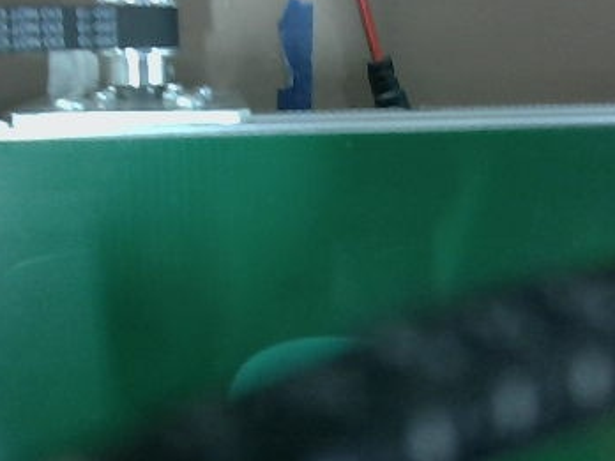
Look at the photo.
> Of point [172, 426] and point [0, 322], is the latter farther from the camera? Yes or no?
yes
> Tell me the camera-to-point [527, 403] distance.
around 0.145 meters
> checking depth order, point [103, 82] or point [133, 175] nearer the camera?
point [133, 175]
